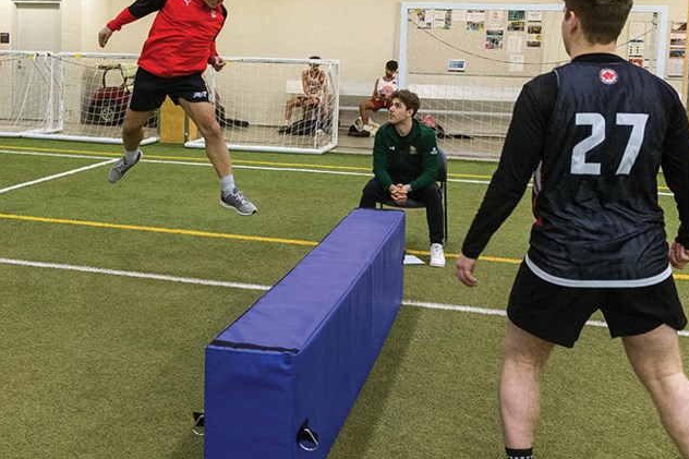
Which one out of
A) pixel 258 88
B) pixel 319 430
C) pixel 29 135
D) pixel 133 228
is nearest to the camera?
pixel 319 430

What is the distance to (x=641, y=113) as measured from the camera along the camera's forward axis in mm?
2778

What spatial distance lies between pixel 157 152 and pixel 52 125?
110 inches

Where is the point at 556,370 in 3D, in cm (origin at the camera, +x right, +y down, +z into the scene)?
(106, 70, 450)

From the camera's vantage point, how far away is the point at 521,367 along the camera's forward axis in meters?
3.08

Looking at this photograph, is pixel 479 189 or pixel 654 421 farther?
pixel 479 189

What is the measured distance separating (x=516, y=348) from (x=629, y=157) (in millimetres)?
747

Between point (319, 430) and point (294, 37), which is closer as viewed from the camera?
point (319, 430)

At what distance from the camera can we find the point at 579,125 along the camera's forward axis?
2.77 meters

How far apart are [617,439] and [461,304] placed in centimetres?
207

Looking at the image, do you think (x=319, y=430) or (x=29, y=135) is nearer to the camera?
(x=319, y=430)

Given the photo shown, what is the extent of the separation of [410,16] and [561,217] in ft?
34.7

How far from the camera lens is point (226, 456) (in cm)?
305

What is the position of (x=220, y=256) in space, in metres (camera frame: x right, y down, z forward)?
(-0.93, 0.21, 6.88)

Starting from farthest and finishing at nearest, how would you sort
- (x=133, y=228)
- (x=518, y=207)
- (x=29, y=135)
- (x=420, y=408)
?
(x=29, y=135), (x=518, y=207), (x=133, y=228), (x=420, y=408)

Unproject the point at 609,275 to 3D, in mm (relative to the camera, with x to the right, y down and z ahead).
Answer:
(834, 144, 2839)

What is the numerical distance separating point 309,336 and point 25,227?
17.2 feet

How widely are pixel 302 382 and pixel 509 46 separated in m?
10.8

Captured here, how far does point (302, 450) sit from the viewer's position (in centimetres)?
309

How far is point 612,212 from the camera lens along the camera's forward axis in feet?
9.37

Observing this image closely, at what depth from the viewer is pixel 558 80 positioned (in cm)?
279

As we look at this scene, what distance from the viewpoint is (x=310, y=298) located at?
3552 mm

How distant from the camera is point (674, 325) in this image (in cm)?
288
